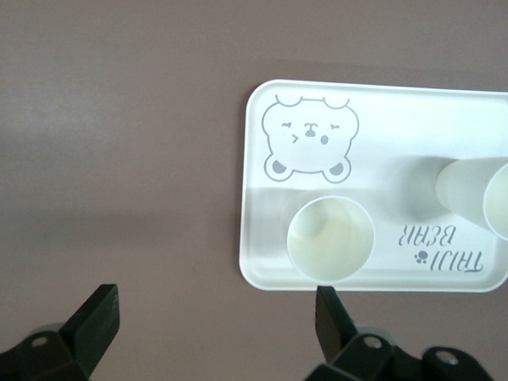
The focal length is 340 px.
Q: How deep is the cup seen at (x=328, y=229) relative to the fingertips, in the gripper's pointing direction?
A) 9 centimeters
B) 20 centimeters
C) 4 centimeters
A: B)
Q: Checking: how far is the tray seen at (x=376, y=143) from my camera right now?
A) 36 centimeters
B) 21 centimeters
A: A)
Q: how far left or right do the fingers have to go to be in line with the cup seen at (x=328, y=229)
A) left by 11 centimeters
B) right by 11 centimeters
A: B)
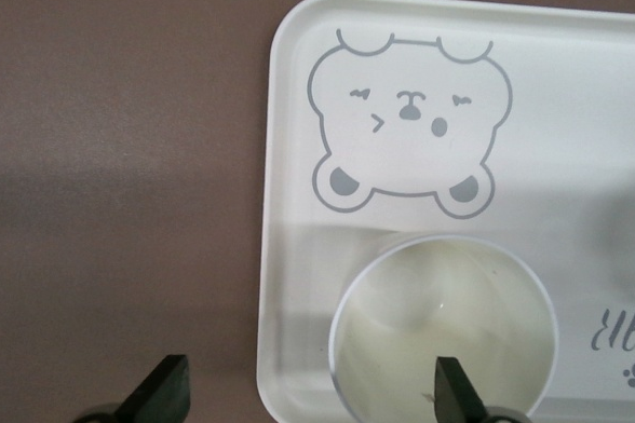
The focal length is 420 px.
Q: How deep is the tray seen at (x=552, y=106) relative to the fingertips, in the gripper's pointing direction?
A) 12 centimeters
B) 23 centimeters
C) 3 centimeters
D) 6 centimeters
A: D)
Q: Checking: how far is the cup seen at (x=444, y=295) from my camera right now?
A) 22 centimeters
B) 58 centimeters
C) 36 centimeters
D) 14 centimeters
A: A)
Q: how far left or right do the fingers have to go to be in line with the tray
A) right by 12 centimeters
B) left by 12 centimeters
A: A)
